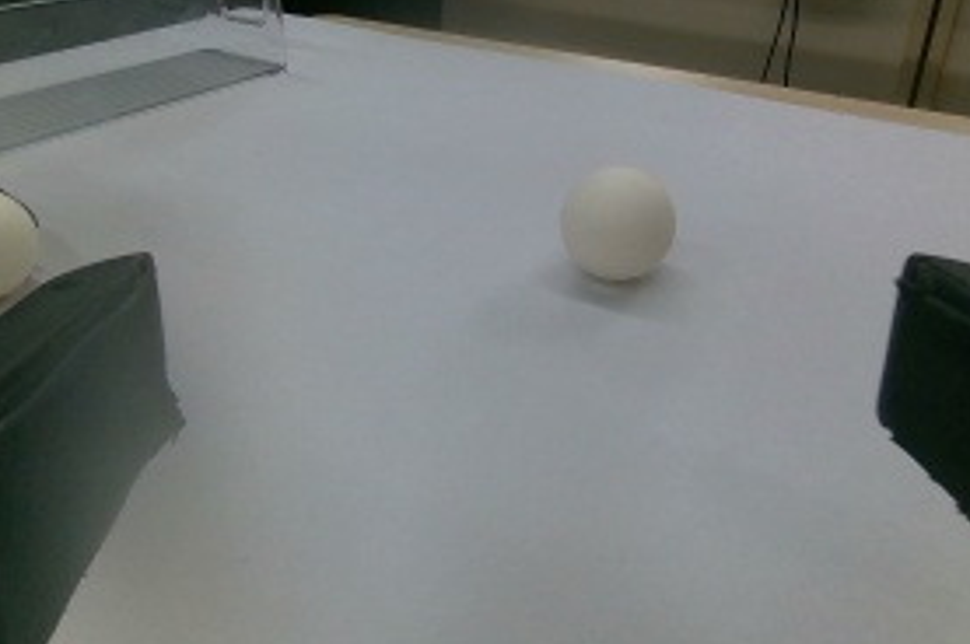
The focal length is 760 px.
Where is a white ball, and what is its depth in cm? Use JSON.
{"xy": [618, 208], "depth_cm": 25.3}
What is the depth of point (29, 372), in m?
0.066
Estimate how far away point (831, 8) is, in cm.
138.4
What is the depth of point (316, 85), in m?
0.493
